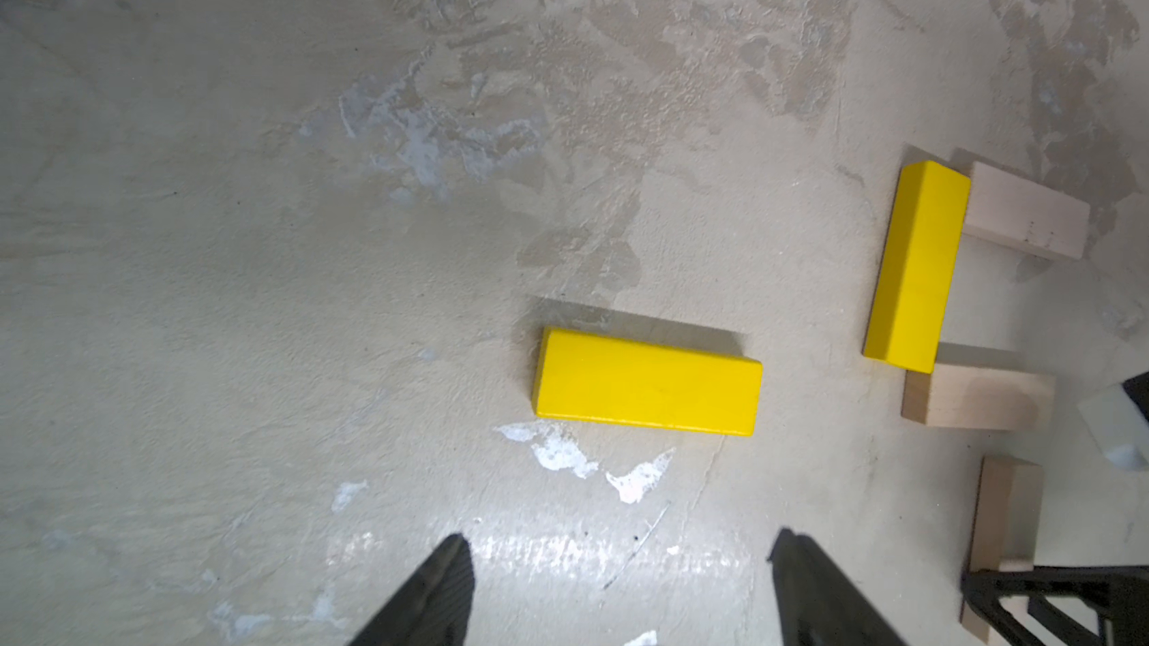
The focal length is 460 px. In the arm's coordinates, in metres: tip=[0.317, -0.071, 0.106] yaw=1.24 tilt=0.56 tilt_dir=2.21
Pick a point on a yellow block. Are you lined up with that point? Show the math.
Yellow block: at (607, 380)
Where the gripper would land: (561, 433)
Offset right in the image ≈ 0.014 m
Offset up in the image ≈ 0.022 m
Image right, in the arm's axes = (cos(yaw), sin(yaw)) = (cos(1.24), sin(1.24)) = (0.325, 0.946)
Image up, in the arm's axes = (-sin(yaw), cos(yaw)) = (-0.946, 0.325)
Move = offset right × image right + offset up × image up = 0.014 × (0.325, 0.946) + 0.022 × (-0.946, 0.325) = (-0.016, 0.020) m
New position = tip + move = (0.317, -0.071) + (-0.016, 0.020) = (0.301, -0.051) m
Distance to move = √((-0.016)² + 0.020²) = 0.026 m
Lined up (within 0.02 m)? 0.026 ≥ 0.02, so no
